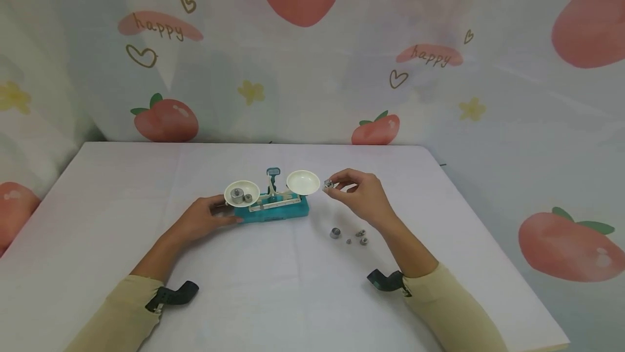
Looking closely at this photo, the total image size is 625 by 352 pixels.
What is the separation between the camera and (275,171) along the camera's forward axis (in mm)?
448

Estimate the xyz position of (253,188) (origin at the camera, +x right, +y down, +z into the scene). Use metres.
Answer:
(-0.096, 0.027, 0.478)

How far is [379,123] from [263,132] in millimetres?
346

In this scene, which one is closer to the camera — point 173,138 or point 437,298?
point 437,298

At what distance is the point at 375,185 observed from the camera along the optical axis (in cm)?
40.7

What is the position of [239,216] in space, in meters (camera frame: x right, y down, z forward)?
(-0.128, 0.094, 0.494)

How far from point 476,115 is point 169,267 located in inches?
32.36

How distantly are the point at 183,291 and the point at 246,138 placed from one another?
18.23 inches

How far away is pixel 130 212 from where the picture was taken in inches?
19.30

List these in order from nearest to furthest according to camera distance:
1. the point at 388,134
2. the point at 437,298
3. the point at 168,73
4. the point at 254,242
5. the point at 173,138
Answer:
the point at 437,298, the point at 254,242, the point at 168,73, the point at 173,138, the point at 388,134

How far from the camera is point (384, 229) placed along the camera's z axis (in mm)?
384

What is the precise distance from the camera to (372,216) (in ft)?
1.302

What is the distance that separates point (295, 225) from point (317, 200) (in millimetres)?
96

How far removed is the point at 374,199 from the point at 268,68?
1.272ft

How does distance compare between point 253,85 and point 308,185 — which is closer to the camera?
point 308,185

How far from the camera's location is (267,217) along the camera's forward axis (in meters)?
0.515

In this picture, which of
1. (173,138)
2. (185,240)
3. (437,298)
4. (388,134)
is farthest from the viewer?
(388,134)

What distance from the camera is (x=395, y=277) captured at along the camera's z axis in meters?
0.404

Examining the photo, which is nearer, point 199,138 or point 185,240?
point 185,240

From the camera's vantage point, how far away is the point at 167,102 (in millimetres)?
610

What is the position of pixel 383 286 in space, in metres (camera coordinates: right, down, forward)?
(0.142, 0.209, 0.405)

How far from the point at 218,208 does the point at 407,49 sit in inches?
23.39

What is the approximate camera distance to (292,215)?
1.743 feet
